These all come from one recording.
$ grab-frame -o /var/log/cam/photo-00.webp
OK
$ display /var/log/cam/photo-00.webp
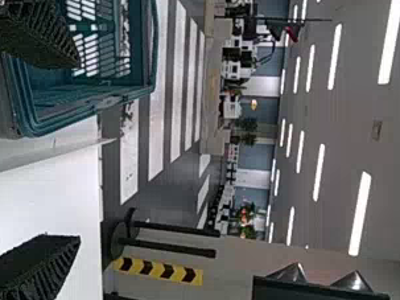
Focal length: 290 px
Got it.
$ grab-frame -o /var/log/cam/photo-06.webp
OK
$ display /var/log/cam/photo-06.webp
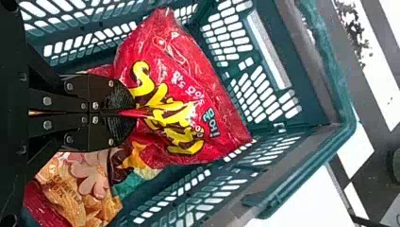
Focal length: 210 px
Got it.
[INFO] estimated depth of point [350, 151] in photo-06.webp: 1.57 metres.
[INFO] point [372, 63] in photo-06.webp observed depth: 1.83 metres.
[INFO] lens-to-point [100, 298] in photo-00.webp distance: 0.68 metres.
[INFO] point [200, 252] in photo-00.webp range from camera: 2.34 metres.
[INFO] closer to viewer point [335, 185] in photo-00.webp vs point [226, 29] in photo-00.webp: Point [335, 185] in photo-00.webp.
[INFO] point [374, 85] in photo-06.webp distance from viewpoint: 1.80 metres.
